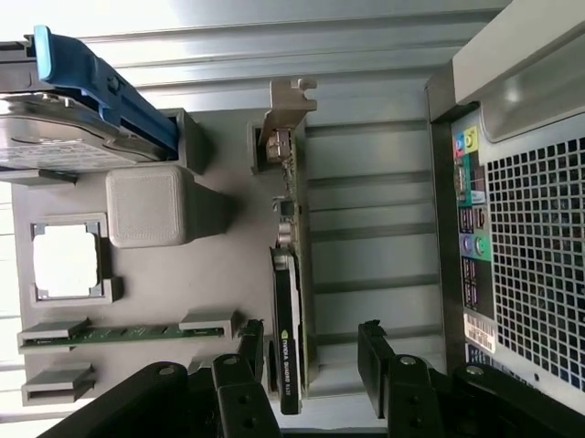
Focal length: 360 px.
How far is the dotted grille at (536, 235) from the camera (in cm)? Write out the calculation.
Physical size ≈ 11.0 cm
Edges: (536, 151), (536, 364)
Apparent size = 364 - 151 = 213 px
Distance from the camera = focal length * physical size / apparent size = 360 * 11.0 / 213 = 18.6 cm
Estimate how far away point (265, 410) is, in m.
0.08
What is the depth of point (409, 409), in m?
0.08
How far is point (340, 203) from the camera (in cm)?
27.3
